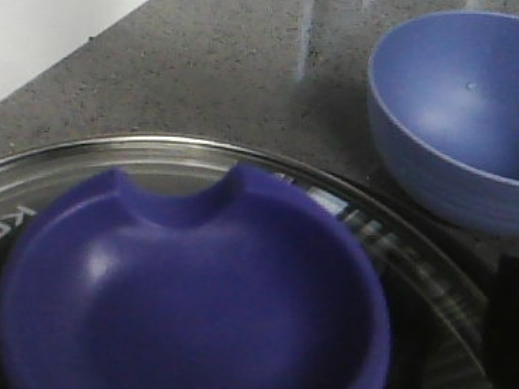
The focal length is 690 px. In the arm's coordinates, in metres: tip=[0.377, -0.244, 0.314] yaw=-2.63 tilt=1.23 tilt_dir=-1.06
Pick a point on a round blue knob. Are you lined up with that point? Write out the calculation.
Round blue knob: at (192, 324)
Where the gripper would land if lowered straight down: (239, 300)
Error right in the picture ≈ -0.007 m
Error up in the picture ≈ -0.005 m
Picture right, in the arm's axes = (cos(yaw), sin(yaw)) = (cos(-2.63), sin(-2.63)) = (-0.872, -0.490)
Picture up, in the arm's axes = (-sin(yaw), cos(yaw)) = (0.490, -0.872)
Move = error right × picture right + error up × picture up = -0.007 × (-0.872, -0.490) + (-0.005) × (0.490, -0.872) = (0.004, 0.008) m
New position = tip + move = (0.377, -0.244) + (0.004, 0.008) = (0.381, -0.236) m
Length of the move = √(0.004² + 0.008²) = 0.009 m
Lined up (within 0.02 m)? 0.009 < 0.02, so yes
